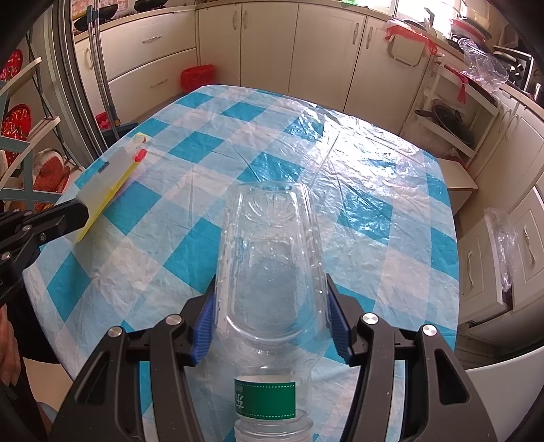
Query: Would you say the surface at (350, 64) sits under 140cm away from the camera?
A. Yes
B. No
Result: A.
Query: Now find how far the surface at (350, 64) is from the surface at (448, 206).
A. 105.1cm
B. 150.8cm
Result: A.
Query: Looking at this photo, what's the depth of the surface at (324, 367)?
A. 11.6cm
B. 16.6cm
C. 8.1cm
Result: A.
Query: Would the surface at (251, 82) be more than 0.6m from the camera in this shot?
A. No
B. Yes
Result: B.
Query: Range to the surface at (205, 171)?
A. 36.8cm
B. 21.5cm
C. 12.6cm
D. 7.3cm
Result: B.
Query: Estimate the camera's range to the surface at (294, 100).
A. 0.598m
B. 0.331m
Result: B.
